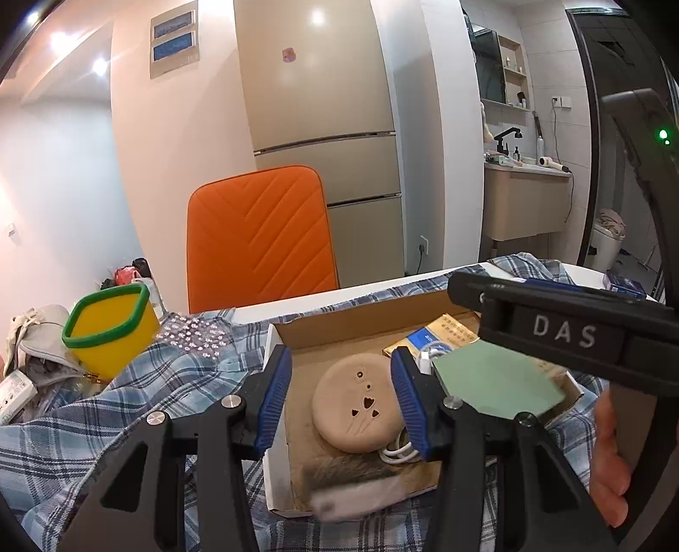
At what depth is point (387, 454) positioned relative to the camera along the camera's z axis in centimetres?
15.2

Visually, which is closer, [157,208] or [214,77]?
[214,77]

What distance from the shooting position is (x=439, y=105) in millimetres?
906

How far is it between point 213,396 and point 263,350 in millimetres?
82

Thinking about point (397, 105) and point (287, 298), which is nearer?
point (287, 298)

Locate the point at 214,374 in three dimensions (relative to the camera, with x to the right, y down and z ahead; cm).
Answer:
(-13.3, 10.4, 24.4)

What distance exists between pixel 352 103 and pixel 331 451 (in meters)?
0.976

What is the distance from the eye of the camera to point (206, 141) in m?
1.161

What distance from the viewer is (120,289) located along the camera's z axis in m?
0.271

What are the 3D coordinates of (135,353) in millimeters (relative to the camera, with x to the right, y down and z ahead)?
(-232, 86, 223)

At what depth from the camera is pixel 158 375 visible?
0.703 feet

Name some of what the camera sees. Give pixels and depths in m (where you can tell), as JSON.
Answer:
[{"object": "gold packet", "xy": [450, 336], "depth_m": 0.238}, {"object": "tan round disc", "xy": [358, 405], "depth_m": 0.177}, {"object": "green pouch", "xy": [497, 384], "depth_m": 0.149}, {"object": "orange chair", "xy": [258, 238], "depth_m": 0.534}, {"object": "yellow bin", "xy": [110, 324]}, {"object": "black tissue pack", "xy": [352, 486], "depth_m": 0.140}]

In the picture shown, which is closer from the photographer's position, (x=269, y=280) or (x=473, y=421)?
(x=473, y=421)

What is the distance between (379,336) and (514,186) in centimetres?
130.8

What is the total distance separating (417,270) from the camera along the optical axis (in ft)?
4.982

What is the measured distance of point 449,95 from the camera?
876 millimetres

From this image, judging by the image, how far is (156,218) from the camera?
127.9 cm

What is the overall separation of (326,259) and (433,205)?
3.040 ft
